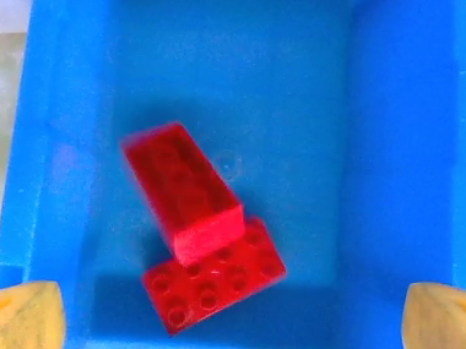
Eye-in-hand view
In the camera picture, the jaws need to travel toward the red plastic brick located at (187, 294) by going down.
Laterally, the red plastic brick located at (187, 294) lies away from the gripper tips by 2 centimetres left.
Distance from the claw tips to the blue tray located at (367, 18) is estimated at 19 centimetres.
The fingertips would come level with the red plastic brick located at (187, 294) after a forward move of 9 centimetres.
